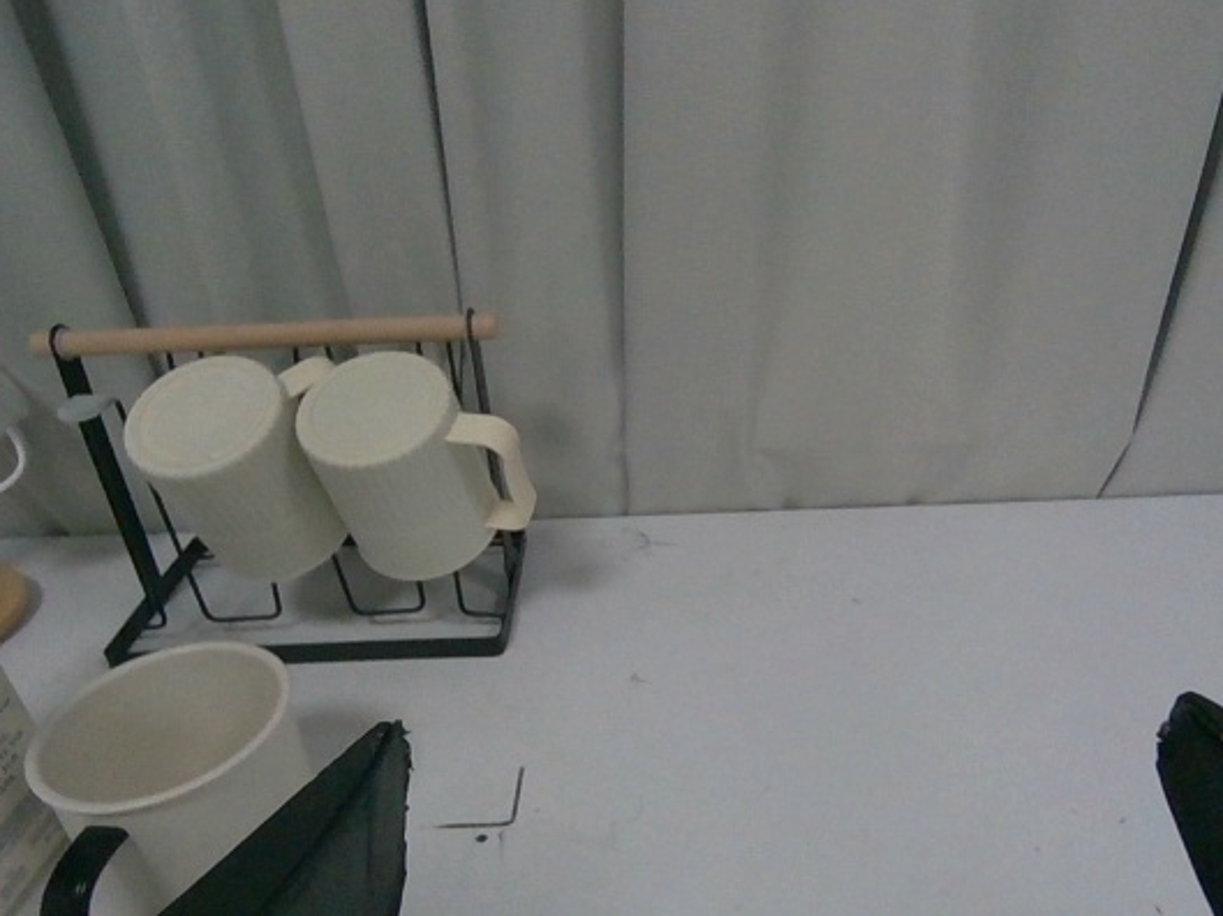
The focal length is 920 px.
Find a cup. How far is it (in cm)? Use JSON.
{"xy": [396, 452], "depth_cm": 42.4}
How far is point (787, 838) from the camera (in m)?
0.410
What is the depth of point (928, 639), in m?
0.530
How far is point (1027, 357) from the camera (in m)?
0.574
